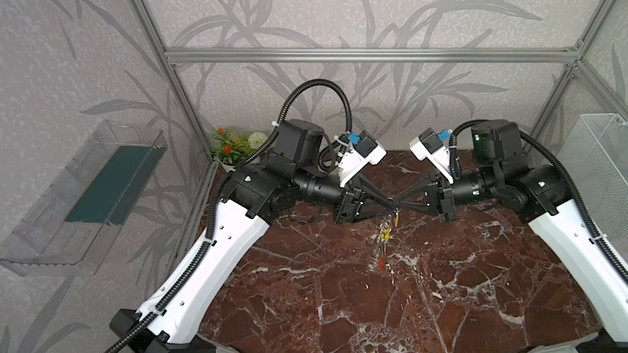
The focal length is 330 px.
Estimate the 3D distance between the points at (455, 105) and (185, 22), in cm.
84.9
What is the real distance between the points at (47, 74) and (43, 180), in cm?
19.9
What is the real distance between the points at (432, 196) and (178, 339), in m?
0.41
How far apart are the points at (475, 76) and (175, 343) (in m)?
1.02
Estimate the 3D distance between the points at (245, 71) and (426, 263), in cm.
79.1
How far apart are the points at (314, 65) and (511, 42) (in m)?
0.57
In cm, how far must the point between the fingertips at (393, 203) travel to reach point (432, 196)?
7.0
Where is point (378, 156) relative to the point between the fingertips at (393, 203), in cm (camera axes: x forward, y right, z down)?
-6.1, -3.1, -7.8
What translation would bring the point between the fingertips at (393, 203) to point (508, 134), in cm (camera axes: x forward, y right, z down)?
-9.5, 15.9, -10.9
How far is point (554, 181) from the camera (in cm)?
47.3
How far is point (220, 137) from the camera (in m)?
1.02
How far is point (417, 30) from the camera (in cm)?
92.8
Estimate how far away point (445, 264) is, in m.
0.95
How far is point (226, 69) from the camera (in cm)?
101.1
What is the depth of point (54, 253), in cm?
61.5
